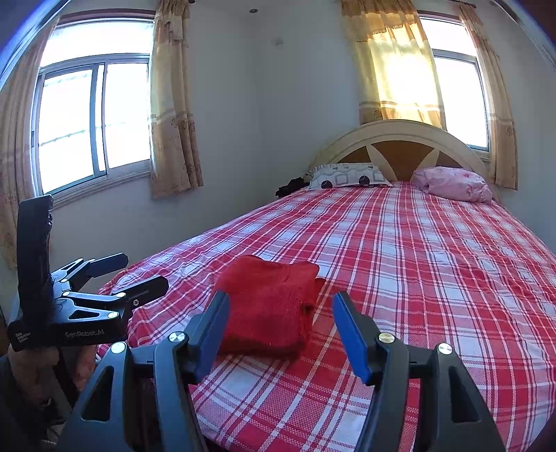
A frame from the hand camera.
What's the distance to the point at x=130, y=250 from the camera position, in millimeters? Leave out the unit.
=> 1187
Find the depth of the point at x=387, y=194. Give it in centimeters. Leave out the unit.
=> 115.5
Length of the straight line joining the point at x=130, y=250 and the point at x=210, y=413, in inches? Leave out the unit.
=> 53.6
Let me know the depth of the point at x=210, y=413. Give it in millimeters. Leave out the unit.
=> 196
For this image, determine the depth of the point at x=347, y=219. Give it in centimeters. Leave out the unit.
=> 81.7
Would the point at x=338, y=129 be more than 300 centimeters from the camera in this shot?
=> No
